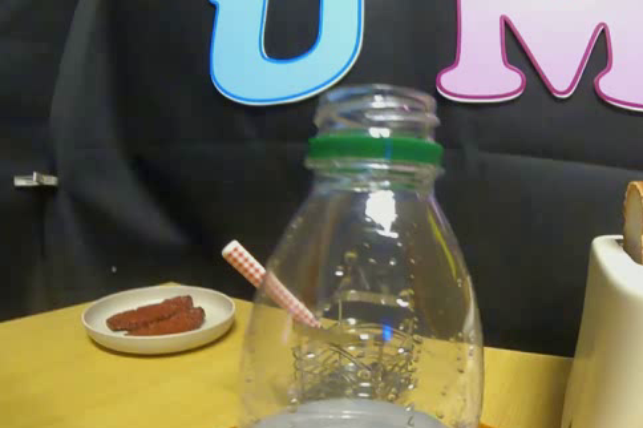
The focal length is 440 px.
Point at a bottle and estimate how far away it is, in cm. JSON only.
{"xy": [359, 391], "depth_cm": 9.1}
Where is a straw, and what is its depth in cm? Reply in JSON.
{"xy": [282, 295], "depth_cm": 9.7}
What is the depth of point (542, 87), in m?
0.449
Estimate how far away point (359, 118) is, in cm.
9.9
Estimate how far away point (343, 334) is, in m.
0.092
